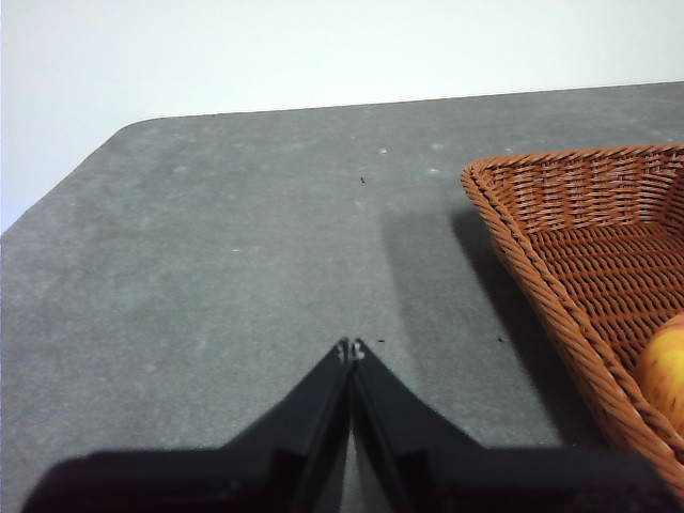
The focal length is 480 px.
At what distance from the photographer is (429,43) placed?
0.699 meters

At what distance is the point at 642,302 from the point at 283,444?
0.974 feet

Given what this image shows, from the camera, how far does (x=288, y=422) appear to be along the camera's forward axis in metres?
0.087

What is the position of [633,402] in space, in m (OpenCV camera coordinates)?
(0.107, 0.055, 0.184)

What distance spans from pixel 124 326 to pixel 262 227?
0.148 meters

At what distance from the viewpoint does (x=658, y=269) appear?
33.2cm

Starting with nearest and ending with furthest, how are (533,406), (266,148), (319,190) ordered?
(533,406), (319,190), (266,148)

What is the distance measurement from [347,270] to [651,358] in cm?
21.1

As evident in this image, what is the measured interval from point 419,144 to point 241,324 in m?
0.354

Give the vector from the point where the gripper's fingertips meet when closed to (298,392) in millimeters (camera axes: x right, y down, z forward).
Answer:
(-10, 1, -34)

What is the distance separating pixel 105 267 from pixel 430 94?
535 mm

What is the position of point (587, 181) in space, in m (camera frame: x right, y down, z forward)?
(0.185, -0.059, 0.380)

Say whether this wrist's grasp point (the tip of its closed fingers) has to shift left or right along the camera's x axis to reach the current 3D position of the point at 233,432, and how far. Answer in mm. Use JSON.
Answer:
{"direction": "left", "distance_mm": 60}

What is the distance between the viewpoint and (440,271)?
36.1cm

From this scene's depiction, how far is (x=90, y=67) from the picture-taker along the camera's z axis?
67.7cm

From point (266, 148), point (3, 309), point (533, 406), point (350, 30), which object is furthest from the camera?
point (350, 30)

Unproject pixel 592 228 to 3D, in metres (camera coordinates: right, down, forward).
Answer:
(0.191, -0.023, 0.384)

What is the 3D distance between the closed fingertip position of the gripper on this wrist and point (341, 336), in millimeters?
177

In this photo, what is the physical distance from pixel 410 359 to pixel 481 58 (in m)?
0.577

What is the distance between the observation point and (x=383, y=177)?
0.507 meters

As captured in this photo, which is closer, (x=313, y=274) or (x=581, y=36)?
(x=313, y=274)

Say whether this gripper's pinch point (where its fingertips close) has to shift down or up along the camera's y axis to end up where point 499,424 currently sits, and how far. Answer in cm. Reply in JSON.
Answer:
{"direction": "down", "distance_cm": 5.8}

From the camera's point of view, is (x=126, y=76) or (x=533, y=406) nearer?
(x=533, y=406)

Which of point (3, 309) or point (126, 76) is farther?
point (126, 76)

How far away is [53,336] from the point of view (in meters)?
0.322

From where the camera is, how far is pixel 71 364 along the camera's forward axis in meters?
0.299

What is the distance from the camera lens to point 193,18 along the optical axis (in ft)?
2.153
